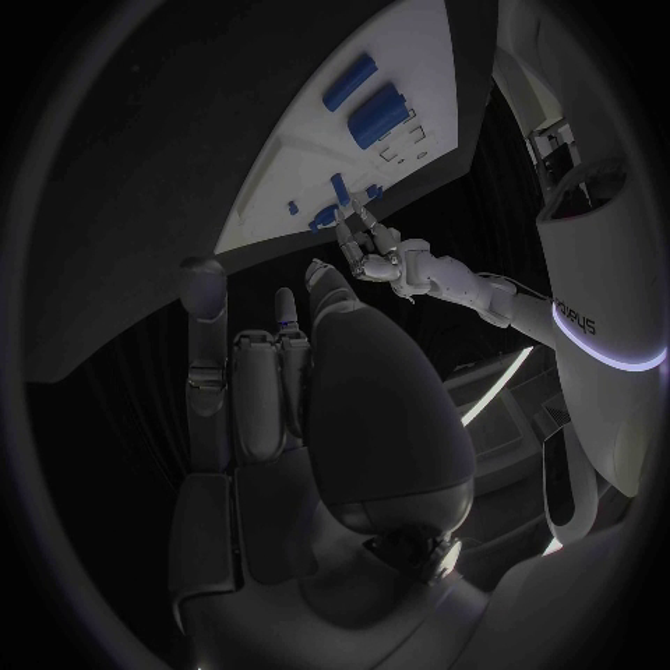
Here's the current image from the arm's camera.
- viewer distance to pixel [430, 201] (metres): 0.93
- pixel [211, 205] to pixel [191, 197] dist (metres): 0.03
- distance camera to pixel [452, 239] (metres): 1.00
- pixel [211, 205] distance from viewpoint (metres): 0.17
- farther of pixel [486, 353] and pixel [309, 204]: pixel [486, 353]
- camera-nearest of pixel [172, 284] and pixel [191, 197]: pixel [191, 197]
